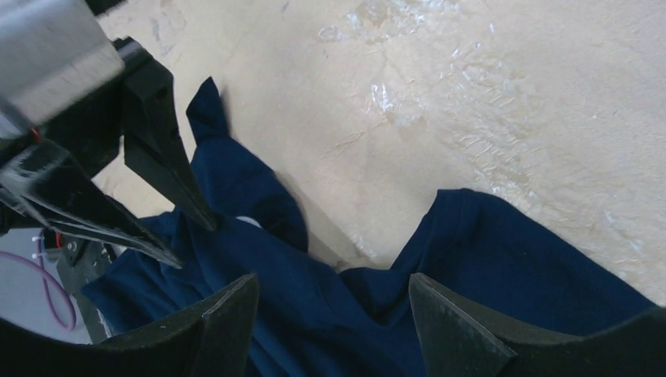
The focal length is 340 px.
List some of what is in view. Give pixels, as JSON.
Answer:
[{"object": "brooch", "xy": [247, 222]}]

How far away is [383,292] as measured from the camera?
0.738 ft

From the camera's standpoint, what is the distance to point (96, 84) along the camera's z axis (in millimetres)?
145

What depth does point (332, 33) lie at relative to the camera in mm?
282

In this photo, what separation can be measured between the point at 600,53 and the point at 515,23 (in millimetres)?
50

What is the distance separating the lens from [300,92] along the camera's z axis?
0.977 feet

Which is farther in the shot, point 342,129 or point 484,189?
point 342,129

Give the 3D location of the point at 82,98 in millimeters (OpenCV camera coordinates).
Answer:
(-110, -40, 144)

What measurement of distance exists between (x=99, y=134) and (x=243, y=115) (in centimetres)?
17.0

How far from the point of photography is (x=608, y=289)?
0.179 meters

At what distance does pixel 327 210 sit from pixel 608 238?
7.20 inches

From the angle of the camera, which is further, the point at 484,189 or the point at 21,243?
the point at 21,243

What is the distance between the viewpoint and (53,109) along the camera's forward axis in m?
0.137

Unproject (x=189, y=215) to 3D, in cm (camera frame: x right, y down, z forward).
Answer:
(-10.4, 1.6, 23.6)

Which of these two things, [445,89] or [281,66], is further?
[281,66]

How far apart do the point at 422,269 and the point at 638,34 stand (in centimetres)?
17.7

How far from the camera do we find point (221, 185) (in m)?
0.331

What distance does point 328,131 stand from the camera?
0.281 m
